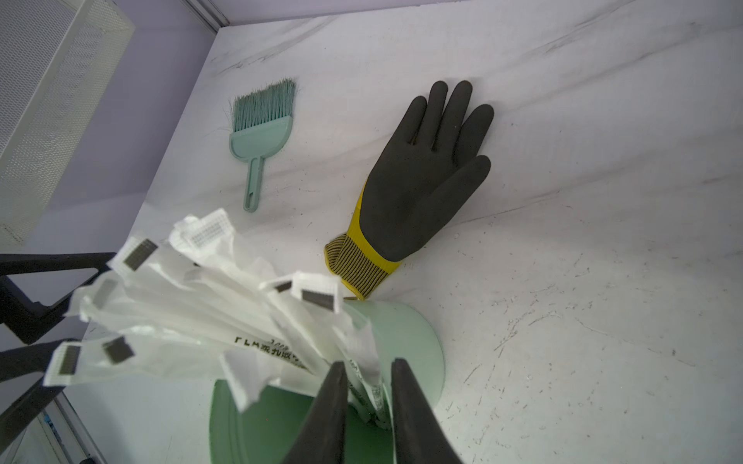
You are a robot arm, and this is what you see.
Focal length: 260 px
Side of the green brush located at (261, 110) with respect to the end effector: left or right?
Left
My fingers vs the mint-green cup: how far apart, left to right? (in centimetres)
6.5 centimeters to the left
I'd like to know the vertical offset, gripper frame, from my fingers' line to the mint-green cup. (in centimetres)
7.5 centimeters down
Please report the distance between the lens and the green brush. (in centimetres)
41.0 centimeters
